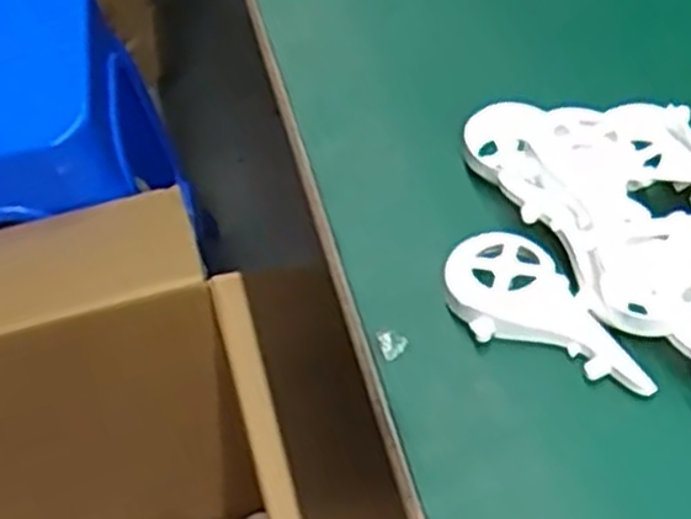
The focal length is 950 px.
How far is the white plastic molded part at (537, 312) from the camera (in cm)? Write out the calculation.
Opposite edges: (503, 232), (639, 397)
True span ≈ 8.6 cm
Span in pixels = √((639 − 503)² + (397 − 232)²) = 214 px
Depth = focal length × true span / span in pixels = 950 × 8.6 / 214 = 38.2 cm
